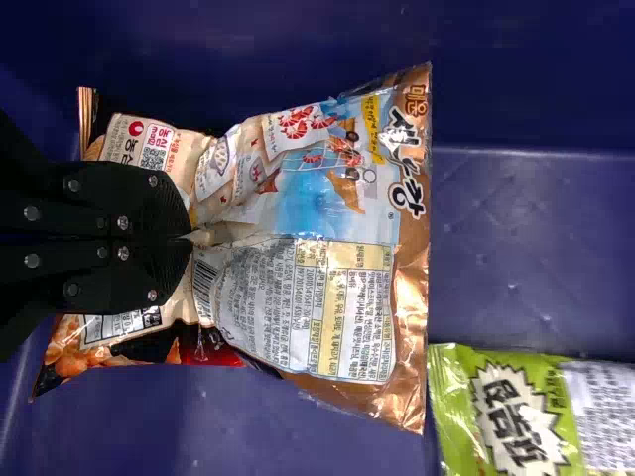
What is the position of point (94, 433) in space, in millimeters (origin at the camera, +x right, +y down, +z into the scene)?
(-133, 117, 227)

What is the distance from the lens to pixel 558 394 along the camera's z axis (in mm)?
186

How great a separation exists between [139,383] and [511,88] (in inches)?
10.45

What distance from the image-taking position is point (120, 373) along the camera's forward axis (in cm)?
23.4

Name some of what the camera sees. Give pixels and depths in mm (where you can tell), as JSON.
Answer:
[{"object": "green bag", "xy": [497, 412], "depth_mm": 193}, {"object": "copper-edged snack bag", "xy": [307, 311]}]

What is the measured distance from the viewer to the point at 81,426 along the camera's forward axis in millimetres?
228

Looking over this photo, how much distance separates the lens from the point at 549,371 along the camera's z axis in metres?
0.191

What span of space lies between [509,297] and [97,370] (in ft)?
0.827

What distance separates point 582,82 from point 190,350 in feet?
0.734

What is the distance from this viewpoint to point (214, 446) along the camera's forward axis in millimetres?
223

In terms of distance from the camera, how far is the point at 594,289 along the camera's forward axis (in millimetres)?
232

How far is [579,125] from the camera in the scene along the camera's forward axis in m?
0.227

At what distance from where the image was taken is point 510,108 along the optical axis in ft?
0.709

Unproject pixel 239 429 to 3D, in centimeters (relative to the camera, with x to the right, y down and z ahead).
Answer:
(-4.7, 11.2, 22.4)
